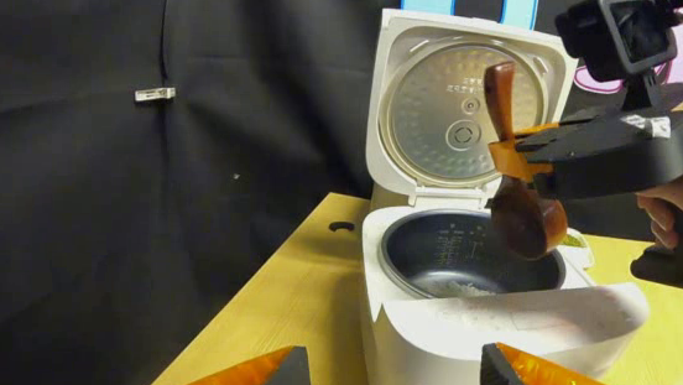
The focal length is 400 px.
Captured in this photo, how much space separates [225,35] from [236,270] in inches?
26.41

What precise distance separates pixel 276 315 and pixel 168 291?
645mm

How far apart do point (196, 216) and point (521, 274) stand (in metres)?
0.787

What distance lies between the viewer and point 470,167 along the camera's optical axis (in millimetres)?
486

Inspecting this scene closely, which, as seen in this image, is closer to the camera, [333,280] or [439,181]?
[439,181]

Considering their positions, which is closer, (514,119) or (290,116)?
(514,119)

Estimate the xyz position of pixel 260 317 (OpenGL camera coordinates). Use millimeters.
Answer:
(-108, -182, -481)

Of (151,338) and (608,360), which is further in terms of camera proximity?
(151,338)

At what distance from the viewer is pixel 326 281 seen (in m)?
0.575

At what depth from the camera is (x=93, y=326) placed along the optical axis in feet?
2.448

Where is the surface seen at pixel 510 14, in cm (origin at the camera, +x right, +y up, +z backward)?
(33.1, 40.8, -66.8)

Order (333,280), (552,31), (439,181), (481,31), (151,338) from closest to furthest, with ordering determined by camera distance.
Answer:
(481,31) → (439,181) → (333,280) → (552,31) → (151,338)

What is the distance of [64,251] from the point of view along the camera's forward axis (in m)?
0.666

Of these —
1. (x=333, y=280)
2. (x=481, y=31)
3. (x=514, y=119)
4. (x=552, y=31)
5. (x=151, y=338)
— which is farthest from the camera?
(x=151, y=338)

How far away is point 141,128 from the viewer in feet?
2.665

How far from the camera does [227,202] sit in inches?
37.70

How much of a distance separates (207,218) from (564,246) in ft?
2.705

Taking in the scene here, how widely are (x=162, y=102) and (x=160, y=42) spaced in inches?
6.25

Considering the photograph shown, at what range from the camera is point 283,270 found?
59.6 centimetres

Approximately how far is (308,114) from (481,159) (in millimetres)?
466

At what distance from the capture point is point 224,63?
2.713 ft

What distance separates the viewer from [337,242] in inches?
27.34

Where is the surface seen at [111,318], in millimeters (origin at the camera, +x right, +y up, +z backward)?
(-565, -347, -800)
